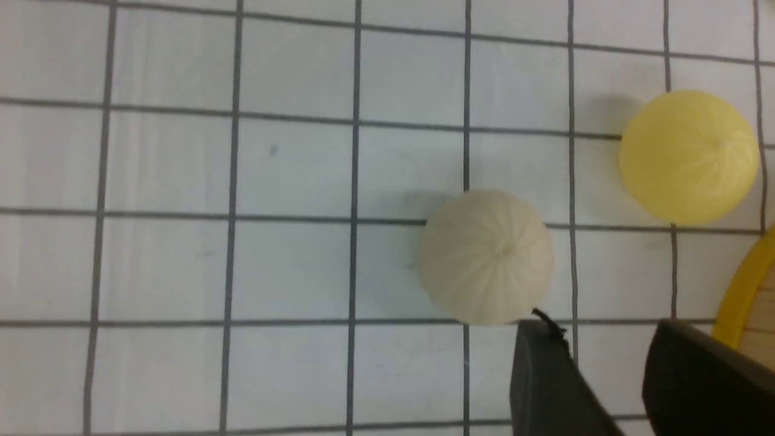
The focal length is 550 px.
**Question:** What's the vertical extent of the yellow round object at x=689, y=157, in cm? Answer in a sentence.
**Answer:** It stands 3.7 cm high.

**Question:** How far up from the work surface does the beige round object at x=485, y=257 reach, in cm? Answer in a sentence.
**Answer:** I'd say 3.0 cm.

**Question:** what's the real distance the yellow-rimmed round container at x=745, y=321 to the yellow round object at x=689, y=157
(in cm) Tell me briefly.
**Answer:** 7.8 cm or so.

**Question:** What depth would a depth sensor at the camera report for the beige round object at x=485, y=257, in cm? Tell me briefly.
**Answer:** About 20.3 cm.

